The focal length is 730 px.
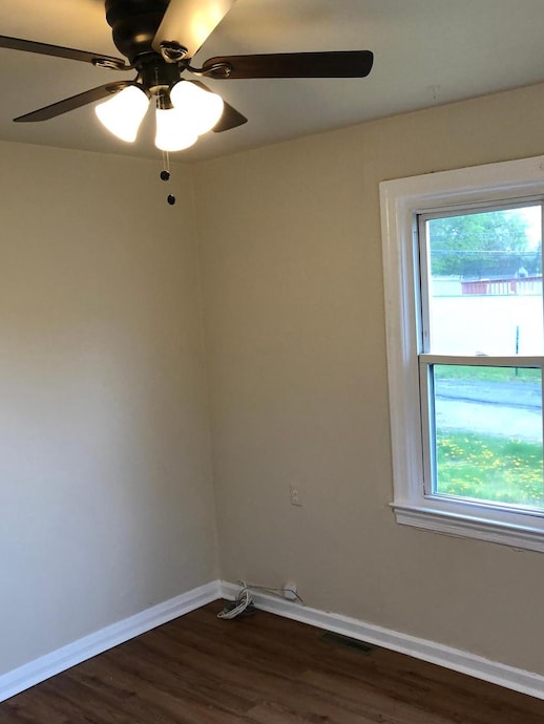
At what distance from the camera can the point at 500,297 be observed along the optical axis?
2.91 meters

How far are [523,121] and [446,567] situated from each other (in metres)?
1.83

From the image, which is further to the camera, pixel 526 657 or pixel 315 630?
pixel 315 630

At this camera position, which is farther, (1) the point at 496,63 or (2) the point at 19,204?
(2) the point at 19,204

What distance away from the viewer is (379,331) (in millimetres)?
3219

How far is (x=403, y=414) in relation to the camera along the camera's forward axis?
318 cm

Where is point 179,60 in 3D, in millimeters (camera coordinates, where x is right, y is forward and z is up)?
(-214, 1699, 695)

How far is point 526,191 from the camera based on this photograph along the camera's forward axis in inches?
109

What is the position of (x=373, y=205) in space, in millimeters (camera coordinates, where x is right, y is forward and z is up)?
(441, 3179, 682)

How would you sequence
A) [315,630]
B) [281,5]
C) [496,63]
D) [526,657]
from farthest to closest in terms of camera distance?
1. [315,630]
2. [526,657]
3. [496,63]
4. [281,5]

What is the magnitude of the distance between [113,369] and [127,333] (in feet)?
0.64

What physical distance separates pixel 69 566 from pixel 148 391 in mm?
917

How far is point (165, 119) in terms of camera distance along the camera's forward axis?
1.76m

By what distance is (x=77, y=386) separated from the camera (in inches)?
134

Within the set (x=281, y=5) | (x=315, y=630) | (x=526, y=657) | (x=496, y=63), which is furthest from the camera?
(x=315, y=630)

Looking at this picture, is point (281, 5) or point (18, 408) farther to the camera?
point (18, 408)

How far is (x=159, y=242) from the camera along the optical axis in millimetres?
3735

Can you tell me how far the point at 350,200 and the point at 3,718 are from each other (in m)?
2.64

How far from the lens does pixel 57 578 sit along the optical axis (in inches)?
131

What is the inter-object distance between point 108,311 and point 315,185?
115 centimetres

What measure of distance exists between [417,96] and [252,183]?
1.08m

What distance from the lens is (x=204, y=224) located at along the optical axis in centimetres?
386

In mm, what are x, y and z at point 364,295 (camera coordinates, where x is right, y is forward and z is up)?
(415, 3251, 297)
